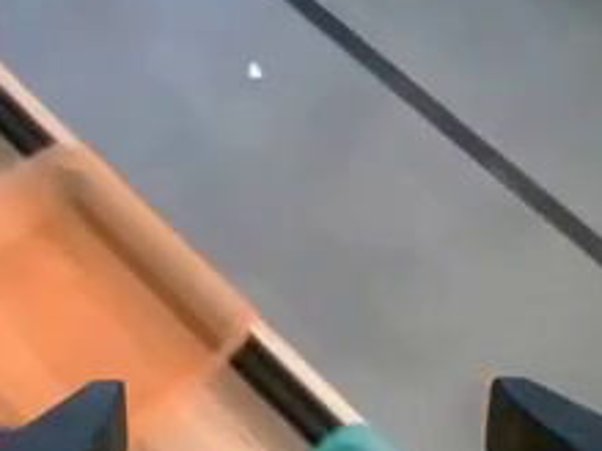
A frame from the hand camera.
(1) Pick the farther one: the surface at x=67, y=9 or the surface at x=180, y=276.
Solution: the surface at x=67, y=9
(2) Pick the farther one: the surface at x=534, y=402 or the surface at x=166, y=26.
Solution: the surface at x=166, y=26
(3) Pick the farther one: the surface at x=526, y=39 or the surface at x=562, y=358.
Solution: the surface at x=526, y=39
